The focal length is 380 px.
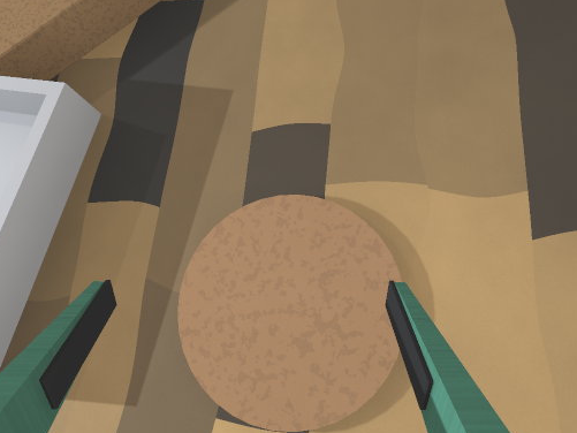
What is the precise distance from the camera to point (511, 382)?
144 millimetres

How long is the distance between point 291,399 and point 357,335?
3.6cm

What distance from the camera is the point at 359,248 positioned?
165 mm

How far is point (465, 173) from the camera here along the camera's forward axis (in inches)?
6.74

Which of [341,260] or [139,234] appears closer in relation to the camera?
[341,260]

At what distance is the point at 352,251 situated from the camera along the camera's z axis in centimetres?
16.5

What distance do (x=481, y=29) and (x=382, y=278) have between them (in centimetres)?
13.5

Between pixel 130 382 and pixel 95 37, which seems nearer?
pixel 130 382

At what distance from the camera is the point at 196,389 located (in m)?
0.164

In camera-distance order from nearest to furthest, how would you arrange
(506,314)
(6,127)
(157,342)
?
(506,314), (157,342), (6,127)

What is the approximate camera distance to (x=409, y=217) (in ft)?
0.557

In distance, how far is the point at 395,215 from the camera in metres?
0.171

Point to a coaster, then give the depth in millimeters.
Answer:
(289, 313), 162 millimeters

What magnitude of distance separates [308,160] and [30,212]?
0.445 ft

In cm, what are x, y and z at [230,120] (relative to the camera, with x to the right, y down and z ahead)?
(-3.0, -5.0, 20.1)

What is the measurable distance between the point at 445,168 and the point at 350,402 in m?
0.107

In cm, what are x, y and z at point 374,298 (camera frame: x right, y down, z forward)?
(3.5, 3.4, 15.8)

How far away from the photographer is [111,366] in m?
0.173
